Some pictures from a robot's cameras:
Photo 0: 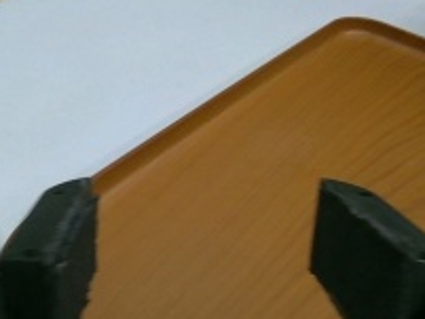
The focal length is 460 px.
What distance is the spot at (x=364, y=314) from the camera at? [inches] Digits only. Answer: 3.3
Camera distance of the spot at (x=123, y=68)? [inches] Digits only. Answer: 13.8
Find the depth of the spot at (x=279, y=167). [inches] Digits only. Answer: 11.1
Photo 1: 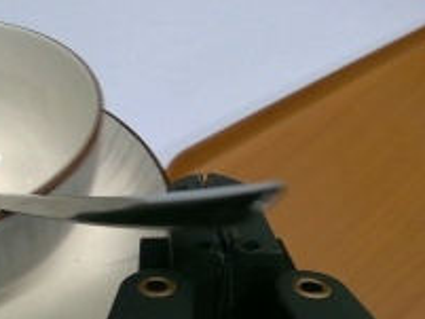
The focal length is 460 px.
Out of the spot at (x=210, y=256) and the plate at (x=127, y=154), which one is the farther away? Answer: plate at (x=127, y=154)
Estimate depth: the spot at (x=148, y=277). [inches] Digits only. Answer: 2.9
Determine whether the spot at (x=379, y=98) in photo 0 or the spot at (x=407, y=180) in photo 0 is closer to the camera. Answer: spot at (x=407, y=180) in photo 0
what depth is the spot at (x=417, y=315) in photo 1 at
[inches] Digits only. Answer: 7.5
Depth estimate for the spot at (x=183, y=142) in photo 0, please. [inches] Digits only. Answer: 11.3
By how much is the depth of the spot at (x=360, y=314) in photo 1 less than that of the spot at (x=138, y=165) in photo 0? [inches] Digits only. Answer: 7.7
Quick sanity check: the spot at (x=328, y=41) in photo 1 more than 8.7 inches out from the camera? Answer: yes
